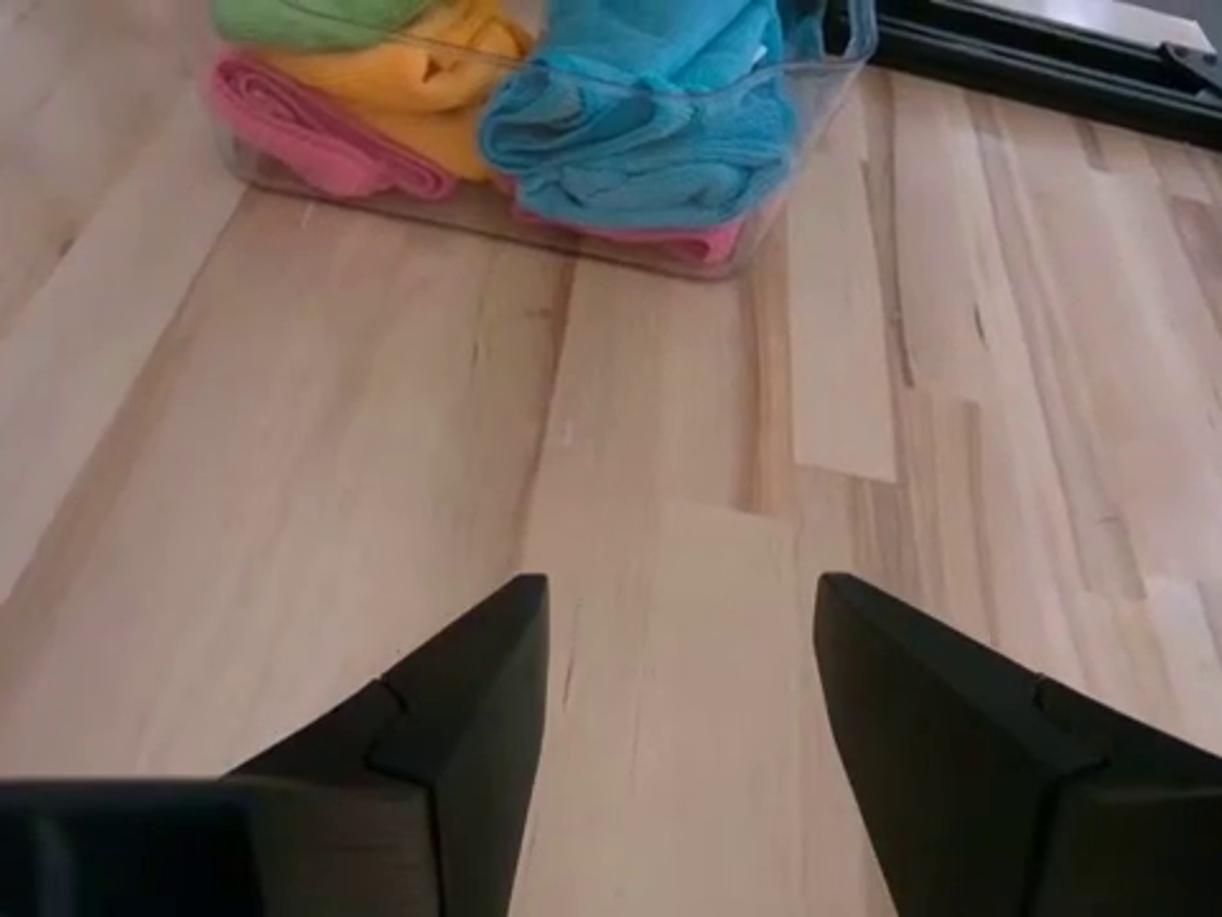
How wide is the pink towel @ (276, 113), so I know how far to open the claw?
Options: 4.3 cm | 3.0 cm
3.0 cm

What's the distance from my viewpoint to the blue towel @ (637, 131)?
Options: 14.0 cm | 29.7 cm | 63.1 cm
29.7 cm

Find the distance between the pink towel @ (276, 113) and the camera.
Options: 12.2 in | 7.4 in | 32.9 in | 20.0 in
12.2 in

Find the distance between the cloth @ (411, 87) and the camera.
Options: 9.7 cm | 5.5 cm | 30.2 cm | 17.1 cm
30.2 cm

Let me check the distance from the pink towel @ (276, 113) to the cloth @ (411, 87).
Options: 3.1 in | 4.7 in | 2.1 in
2.1 in

